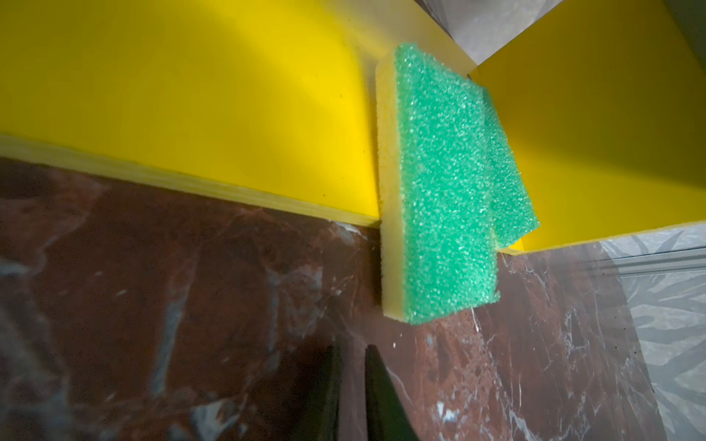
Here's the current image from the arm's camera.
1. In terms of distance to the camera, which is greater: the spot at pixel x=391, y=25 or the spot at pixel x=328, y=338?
The spot at pixel x=391, y=25.
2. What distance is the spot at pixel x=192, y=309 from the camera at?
7.6 cm.
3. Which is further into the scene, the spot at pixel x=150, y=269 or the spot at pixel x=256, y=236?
The spot at pixel x=256, y=236.
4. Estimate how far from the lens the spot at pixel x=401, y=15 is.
19.2 cm.
